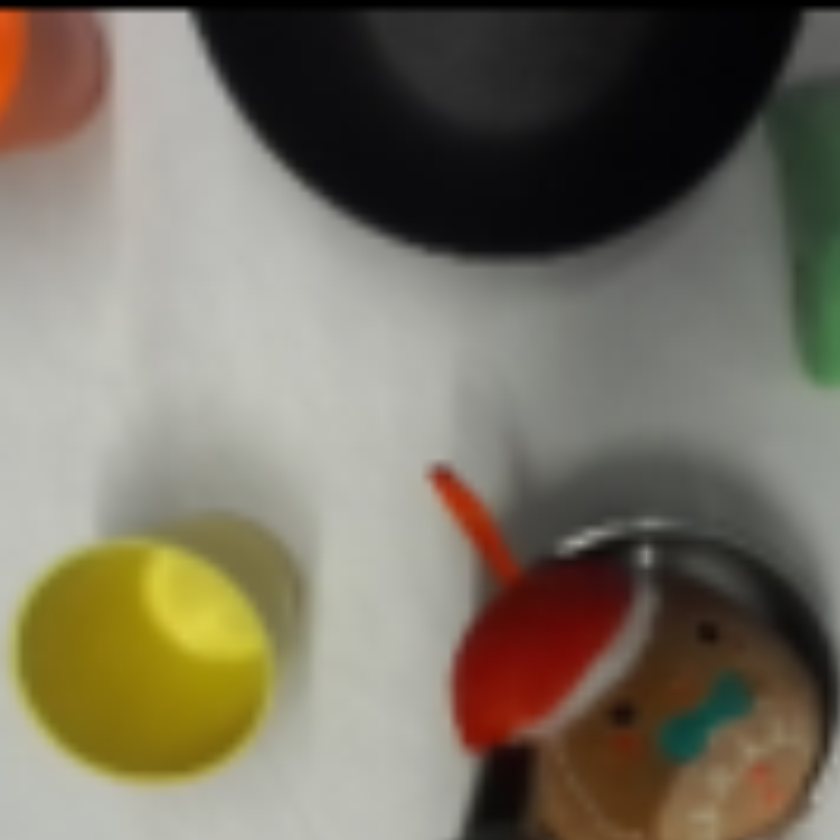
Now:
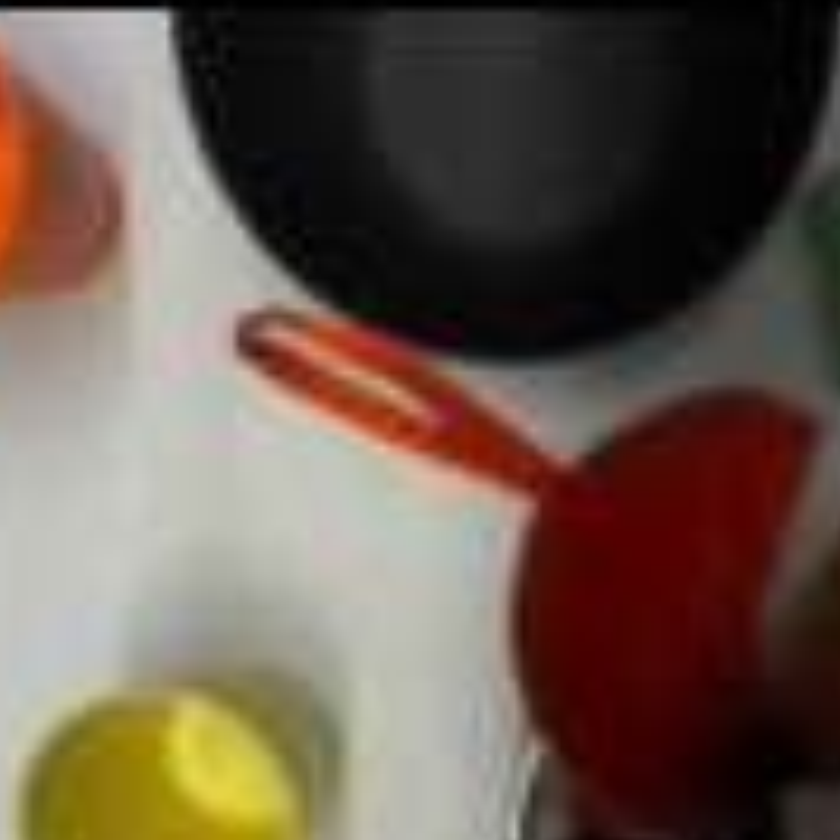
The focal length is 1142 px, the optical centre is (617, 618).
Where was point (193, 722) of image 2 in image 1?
[170, 567]
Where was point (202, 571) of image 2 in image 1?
[181, 426]
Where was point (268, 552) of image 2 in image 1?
[245, 412]
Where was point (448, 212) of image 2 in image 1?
[428, 92]
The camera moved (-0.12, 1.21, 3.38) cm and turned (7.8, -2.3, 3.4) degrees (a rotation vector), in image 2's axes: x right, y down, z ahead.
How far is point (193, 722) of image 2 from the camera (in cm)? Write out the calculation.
In image 1: (170, 567)
Lens distortion: small
Without the rotation = (170, 567) rotated by (-7.8, 2.3, -3.4) degrees = (223, 747)
Shift in x = 223 − 193 = 30 px
Pixels from centre = 223 − 617 = -394 px
Depth = (focal length × move right − pixels from centre × move ahead) / shift = (1142 × (-0.12) − (-394) × 3.38) / 30 = (-137.04 − (-1331.72)) / 30 = 1194.68 / 30 = 39.8 cm
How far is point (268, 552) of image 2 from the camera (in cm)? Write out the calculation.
In image 1: (245, 412)
Lens distortion: small
Without the rotation = (245, 412) rotated by (-7.8, 2.3, -3.4) degrees = (293, 591)
Shift in y = 591 − 552 = 39 px
Pixels from centre = 591 − 618 = -27 px
Depth = (focal length × move down − pixels from centre × move ahead) / shift = (1142 × 1.21 − (-27) × 3.38) / 39 = (1381.82 − (-91.26)) / 39 = 1473.08 / 39 = 37.8 cm
